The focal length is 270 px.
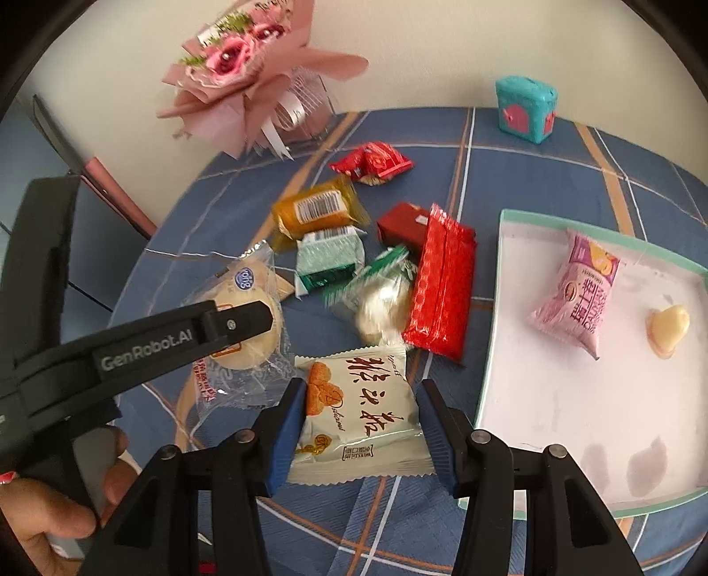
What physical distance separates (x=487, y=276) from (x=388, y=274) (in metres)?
0.09

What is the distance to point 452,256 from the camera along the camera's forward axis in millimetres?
203

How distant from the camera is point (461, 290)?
19.8 cm

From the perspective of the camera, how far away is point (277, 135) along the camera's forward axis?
33.0 centimetres

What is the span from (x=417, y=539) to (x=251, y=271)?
21.5 cm

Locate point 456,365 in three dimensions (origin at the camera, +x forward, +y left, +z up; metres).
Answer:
(0.190, -0.072, -0.039)

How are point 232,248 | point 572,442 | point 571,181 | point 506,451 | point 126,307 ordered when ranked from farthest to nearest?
point 126,307 → point 232,248 → point 571,181 → point 572,442 → point 506,451

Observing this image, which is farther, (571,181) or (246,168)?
(246,168)

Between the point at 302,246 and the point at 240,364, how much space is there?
0.14 meters

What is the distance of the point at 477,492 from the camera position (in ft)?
0.18

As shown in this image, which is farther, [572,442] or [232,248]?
[232,248]

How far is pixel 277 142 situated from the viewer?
0.34 meters

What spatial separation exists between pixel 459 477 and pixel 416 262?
0.629 feet

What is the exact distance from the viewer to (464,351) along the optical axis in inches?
7.56

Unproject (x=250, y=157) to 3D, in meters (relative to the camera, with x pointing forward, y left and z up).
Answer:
(0.486, 0.235, 0.335)

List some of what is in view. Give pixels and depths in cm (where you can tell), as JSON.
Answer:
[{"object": "long red packet", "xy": [443, 288], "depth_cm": 19.0}, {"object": "small red crinkled packet", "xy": [372, 162], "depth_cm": 26.7}, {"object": "small yellow jelly cup", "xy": [668, 328]}, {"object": "dark red box", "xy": [401, 224], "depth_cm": 23.6}, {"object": "pink packet", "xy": [575, 297], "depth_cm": 14.5}, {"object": "blurred green-edged biscuit packet", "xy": [381, 293], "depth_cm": 18.5}]

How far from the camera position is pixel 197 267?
35.0 centimetres

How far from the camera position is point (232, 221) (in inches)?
14.65
